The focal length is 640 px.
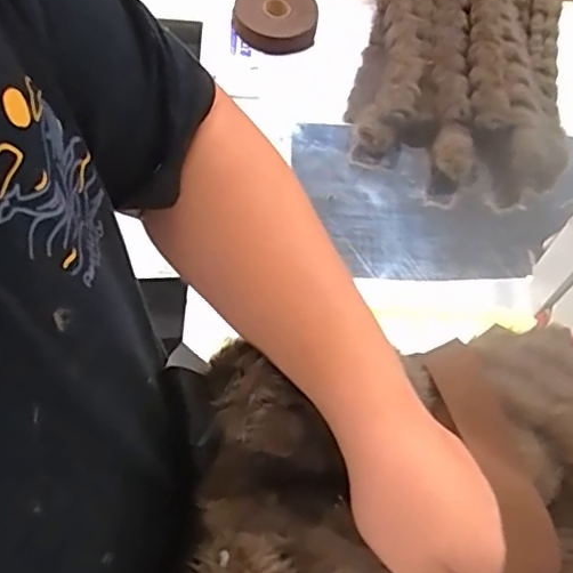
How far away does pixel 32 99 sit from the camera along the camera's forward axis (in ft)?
0.866

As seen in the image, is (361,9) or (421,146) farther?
(361,9)

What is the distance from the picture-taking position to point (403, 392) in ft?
1.170

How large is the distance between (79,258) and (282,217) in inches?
5.43

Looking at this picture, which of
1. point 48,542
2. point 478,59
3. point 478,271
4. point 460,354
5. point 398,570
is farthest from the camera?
point 478,59

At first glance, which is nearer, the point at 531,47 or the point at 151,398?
the point at 151,398

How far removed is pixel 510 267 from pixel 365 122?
0.256 m

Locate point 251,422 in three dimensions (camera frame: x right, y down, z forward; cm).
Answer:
(-2.1, 8.0, 38.1)

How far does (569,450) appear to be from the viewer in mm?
395

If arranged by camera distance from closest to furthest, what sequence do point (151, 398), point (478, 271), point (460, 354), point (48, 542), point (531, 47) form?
point (48, 542), point (151, 398), point (460, 354), point (478, 271), point (531, 47)

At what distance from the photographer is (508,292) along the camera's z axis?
729 mm

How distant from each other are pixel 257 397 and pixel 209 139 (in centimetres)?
16.3

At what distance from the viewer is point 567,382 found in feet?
1.393

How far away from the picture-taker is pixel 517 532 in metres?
0.338

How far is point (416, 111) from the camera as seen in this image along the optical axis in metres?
0.815

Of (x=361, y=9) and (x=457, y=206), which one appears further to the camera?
(x=361, y=9)

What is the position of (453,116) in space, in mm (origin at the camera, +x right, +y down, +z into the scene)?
(213, -216, 815)

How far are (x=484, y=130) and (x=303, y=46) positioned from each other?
0.965 feet

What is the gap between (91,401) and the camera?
320 millimetres

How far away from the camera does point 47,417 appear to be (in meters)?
0.291

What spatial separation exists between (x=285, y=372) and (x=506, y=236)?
0.508 meters

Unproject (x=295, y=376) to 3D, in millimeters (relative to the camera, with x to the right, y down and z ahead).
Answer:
(5, 52, 382)

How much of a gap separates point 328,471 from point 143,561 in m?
0.124
